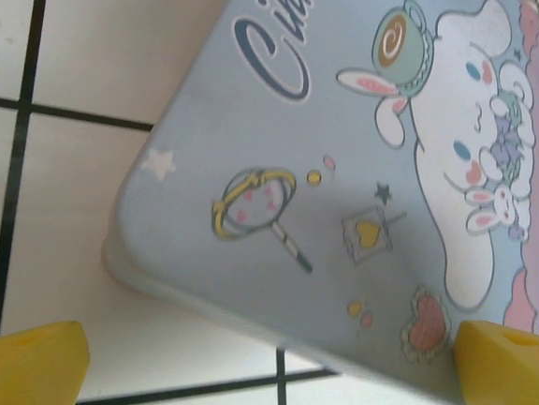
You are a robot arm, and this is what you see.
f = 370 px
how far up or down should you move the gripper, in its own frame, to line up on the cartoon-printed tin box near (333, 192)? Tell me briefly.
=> The gripper should go 1.4 inches up.
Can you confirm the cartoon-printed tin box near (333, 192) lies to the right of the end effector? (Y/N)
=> Y
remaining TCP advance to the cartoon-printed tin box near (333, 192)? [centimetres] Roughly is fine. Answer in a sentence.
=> The fingertips would draw level with the cartoon-printed tin box near (333, 192) after a forward move of 1 centimetre.
